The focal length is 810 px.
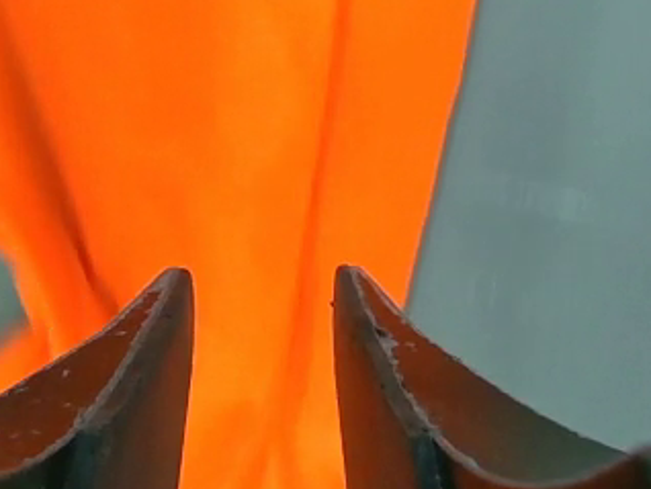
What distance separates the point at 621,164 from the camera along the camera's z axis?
0.882 ft

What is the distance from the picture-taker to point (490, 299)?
0.904 ft

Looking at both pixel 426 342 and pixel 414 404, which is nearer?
pixel 414 404

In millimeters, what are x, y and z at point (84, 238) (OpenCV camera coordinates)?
(-79, -2, 260)

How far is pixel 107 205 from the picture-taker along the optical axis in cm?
26.0

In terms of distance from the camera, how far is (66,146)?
256 mm

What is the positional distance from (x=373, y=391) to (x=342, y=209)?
0.568 ft

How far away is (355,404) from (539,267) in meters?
0.177

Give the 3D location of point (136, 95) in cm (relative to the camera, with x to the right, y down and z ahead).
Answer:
(-6.2, -4.9, 25.6)

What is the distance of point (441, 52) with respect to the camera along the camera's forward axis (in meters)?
0.260

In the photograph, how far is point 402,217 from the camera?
267 millimetres

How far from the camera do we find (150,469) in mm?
95

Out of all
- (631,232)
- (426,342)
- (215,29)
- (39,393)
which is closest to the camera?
(39,393)

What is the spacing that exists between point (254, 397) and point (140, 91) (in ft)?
0.355

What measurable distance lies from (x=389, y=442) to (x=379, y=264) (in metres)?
0.189

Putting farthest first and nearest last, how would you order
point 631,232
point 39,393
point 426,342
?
point 631,232 > point 426,342 > point 39,393

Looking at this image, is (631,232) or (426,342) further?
(631,232)

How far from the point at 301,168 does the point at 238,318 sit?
0.176ft

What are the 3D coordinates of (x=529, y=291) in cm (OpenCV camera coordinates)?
(6.8, 1.5, 27.5)

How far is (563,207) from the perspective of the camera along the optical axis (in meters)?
0.271

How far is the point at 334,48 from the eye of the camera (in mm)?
255

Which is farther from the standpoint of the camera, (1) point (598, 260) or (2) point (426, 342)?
(1) point (598, 260)

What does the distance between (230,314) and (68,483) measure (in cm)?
20.6
